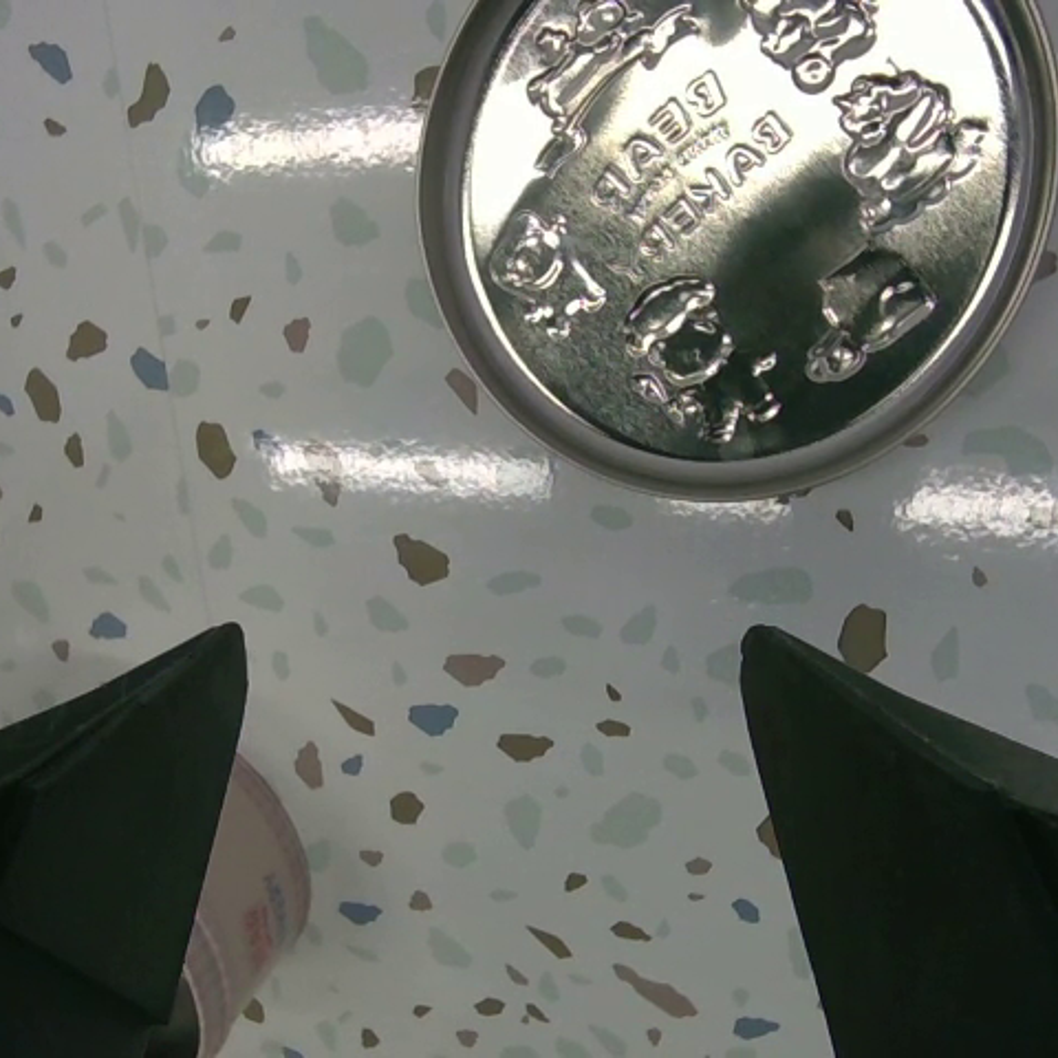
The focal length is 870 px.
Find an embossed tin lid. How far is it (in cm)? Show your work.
Location: (735, 232)
Edges: (424, 249), (1041, 249)
Size in pixels = 1041 - 424 = 617 px
Physical size ≈ 14.0 cm
Distance = focal length · physical size / size in pixels = 870 · 14.0 / 617 = 19.7 cm
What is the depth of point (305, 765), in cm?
31.7
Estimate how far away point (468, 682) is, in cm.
27.8
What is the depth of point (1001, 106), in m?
0.17
